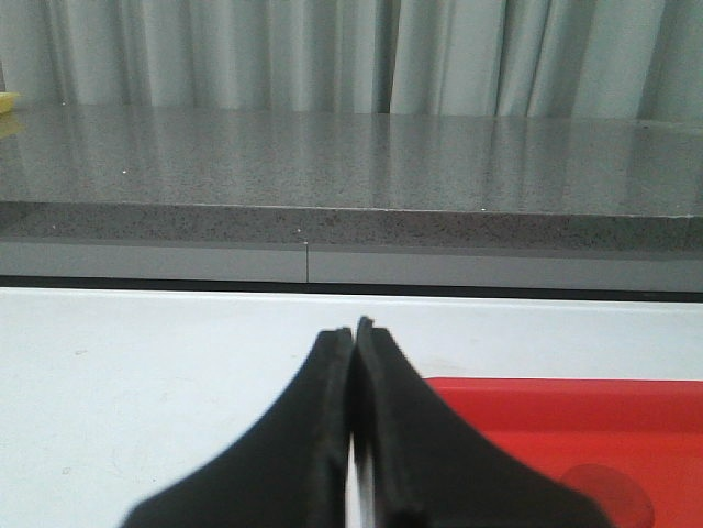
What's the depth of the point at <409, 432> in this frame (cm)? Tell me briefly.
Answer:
It's 7.7 cm away.
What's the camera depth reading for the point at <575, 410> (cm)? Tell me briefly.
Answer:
It's roughly 37.9 cm from the lens.
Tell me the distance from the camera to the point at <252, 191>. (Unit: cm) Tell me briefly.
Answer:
Close to 58.2 cm.
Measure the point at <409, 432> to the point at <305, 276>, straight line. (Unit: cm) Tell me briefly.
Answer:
Around 50.0 cm.
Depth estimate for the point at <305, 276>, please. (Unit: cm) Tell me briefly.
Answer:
Somewhere near 57.4 cm.
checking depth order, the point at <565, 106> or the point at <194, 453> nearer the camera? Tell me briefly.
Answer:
The closer one is the point at <194, 453>.
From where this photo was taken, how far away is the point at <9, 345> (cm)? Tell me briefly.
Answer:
I'd say 46.8 cm.
